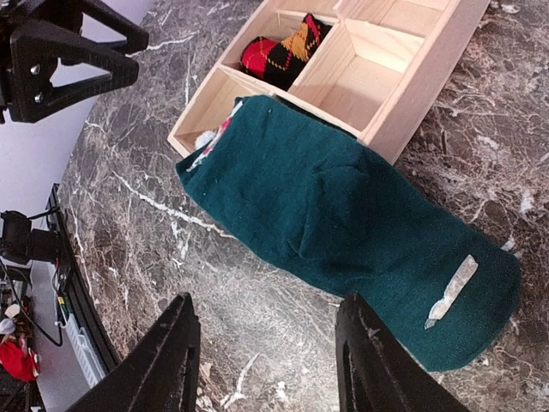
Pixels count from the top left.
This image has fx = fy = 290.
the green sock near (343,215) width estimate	7.9 centimetres.
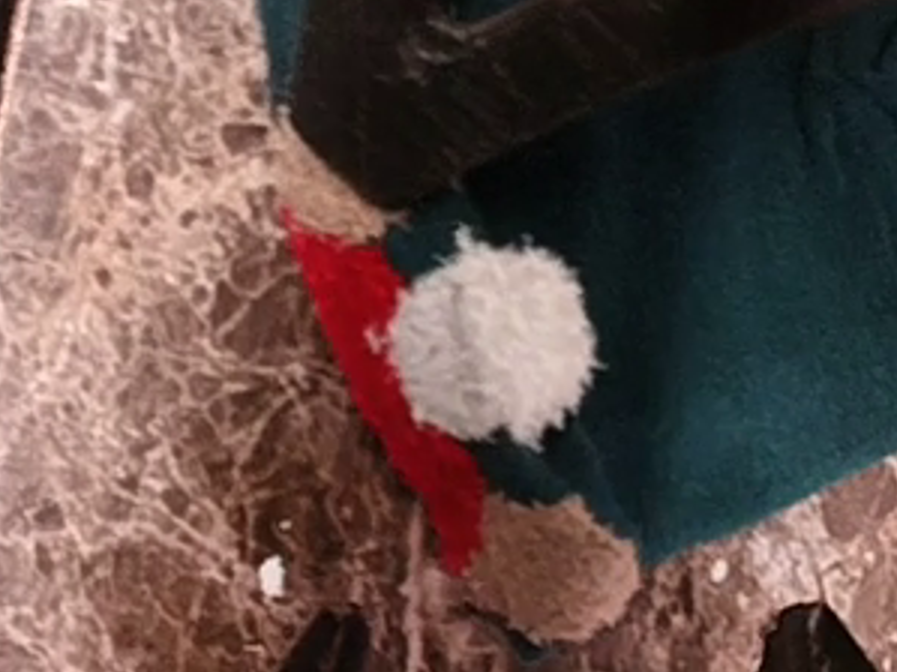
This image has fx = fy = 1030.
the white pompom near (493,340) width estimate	2.2 centimetres.
